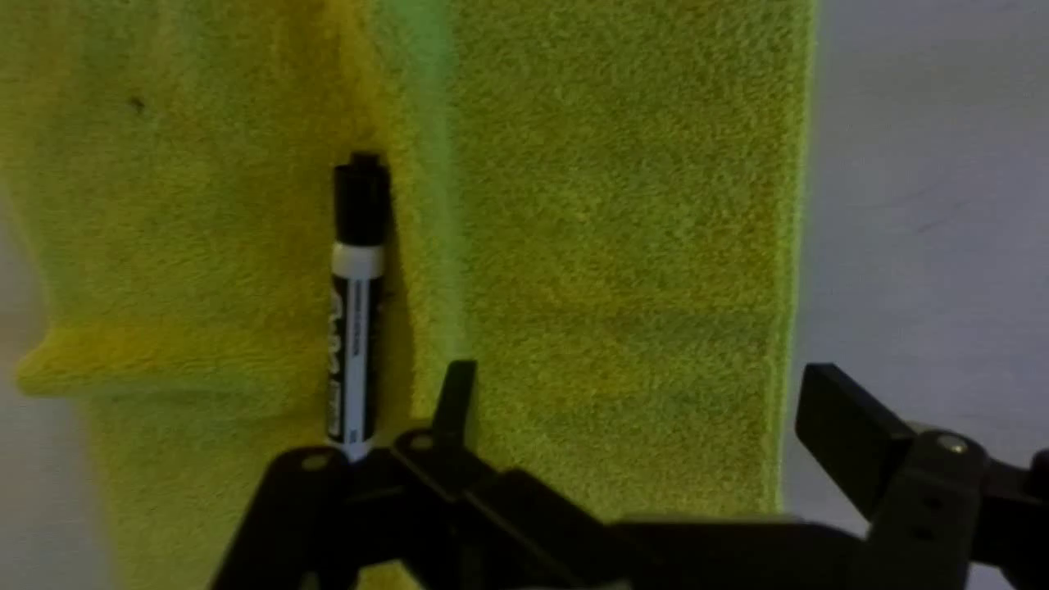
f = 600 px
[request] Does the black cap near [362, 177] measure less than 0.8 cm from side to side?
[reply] No
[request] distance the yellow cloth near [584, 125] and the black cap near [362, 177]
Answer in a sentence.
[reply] The distance is about 7.3 cm.
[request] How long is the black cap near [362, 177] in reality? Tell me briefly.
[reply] Looks like 3.1 cm.
